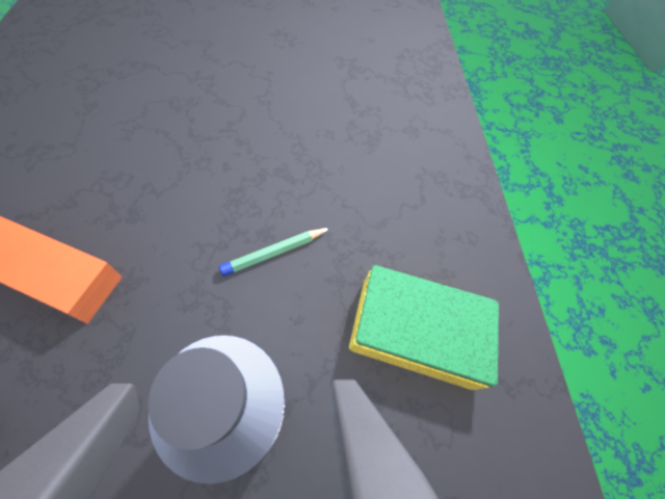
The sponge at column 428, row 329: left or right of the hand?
Right

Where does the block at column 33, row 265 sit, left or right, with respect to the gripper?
Left

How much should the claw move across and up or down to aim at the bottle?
7 millimetres left, 6 millimetres down

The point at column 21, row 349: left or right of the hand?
Left

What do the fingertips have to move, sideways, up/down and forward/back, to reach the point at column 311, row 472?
29 millimetres right, 120 millimetres down, 70 millimetres forward

